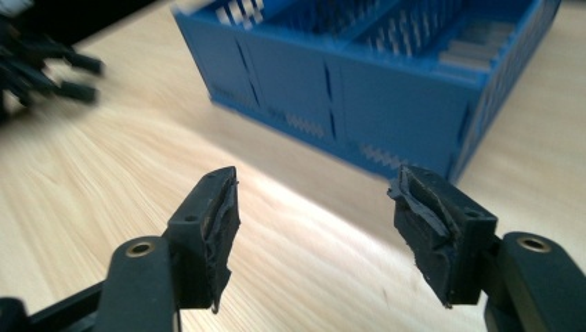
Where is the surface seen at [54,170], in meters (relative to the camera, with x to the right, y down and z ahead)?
(-0.235, 0.005, 0.295)

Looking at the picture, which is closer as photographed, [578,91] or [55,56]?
[578,91]

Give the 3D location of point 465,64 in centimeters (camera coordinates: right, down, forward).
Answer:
(16.4, -9.6, 28.4)

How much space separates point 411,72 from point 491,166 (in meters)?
0.11

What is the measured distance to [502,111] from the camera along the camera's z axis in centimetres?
23.7

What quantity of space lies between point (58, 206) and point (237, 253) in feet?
0.59

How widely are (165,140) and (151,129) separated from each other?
29 millimetres

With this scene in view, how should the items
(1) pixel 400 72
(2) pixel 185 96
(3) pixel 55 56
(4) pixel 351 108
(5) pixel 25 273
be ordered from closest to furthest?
(1) pixel 400 72
(4) pixel 351 108
(5) pixel 25 273
(2) pixel 185 96
(3) pixel 55 56

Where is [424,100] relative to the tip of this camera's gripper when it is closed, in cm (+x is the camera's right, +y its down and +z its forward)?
(5.9, -4.0, 4.2)

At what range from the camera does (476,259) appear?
69 mm

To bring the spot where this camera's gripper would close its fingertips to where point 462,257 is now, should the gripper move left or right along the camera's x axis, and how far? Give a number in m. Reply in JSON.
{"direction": "right", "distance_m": 0.031}

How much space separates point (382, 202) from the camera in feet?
0.67

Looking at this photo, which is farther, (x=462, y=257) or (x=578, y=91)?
(x=578, y=91)

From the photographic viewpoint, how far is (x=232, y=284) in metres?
0.19

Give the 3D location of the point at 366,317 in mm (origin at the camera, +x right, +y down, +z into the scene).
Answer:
(40, 82, 161)

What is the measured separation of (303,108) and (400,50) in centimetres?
12.5

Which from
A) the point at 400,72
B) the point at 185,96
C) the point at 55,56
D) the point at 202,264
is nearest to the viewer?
the point at 202,264

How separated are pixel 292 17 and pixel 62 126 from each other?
289 mm

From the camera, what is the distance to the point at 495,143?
218 millimetres

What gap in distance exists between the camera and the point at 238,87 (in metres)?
0.26

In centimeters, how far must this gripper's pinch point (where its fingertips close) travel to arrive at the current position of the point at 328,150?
12.9

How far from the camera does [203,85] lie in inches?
13.54

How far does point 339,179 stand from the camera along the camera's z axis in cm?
22.3

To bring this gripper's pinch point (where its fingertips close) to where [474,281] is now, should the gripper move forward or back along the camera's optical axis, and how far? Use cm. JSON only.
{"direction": "back", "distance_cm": 4.1}

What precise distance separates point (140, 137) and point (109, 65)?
202mm

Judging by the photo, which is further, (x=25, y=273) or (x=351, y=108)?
(x=25, y=273)

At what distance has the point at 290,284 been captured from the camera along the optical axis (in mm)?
179
